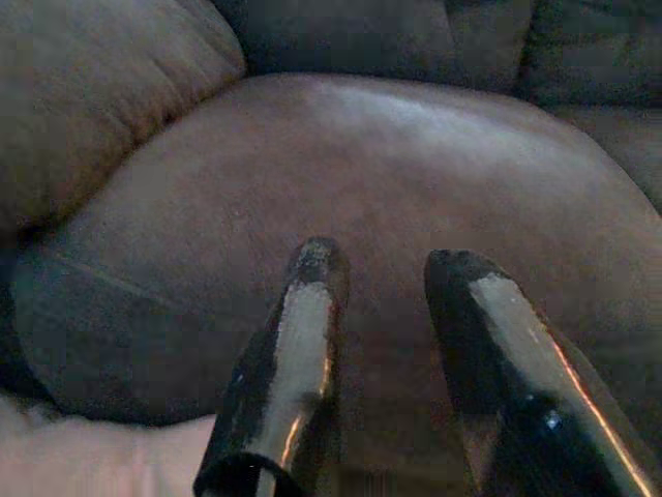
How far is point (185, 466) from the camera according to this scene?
0.27 meters

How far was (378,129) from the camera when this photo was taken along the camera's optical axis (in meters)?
0.38

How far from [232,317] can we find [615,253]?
11.00 inches

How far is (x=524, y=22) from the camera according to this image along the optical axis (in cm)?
63.5

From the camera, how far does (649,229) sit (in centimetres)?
33.1

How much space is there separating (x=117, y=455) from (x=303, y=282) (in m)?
0.29

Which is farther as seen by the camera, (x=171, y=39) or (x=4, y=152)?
(x=171, y=39)

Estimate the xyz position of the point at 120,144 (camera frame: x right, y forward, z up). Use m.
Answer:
(-0.167, 0.328, 0.078)

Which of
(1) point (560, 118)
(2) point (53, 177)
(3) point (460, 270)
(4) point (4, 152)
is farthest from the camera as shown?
(1) point (560, 118)

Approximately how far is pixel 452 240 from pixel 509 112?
0.28 metres

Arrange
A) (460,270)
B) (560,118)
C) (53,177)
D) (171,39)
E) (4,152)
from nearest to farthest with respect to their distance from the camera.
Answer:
(460,270) → (4,152) → (53,177) → (171,39) → (560,118)

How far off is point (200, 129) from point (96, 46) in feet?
0.33

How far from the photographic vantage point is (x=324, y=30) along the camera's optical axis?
2.004ft

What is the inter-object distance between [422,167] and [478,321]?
11.30 inches

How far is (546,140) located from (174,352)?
0.39 metres

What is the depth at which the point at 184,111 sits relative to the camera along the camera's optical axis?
43.1 centimetres

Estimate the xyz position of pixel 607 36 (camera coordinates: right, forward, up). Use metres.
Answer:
(0.418, 0.625, 0.311)

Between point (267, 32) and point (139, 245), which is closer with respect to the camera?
point (139, 245)

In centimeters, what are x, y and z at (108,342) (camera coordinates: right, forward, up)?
(-15.3, 28.2, -6.8)

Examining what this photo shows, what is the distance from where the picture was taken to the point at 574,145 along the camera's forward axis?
1.399ft

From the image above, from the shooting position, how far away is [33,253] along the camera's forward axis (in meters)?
0.28

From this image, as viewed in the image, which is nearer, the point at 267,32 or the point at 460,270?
the point at 460,270

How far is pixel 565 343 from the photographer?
0.203 feet
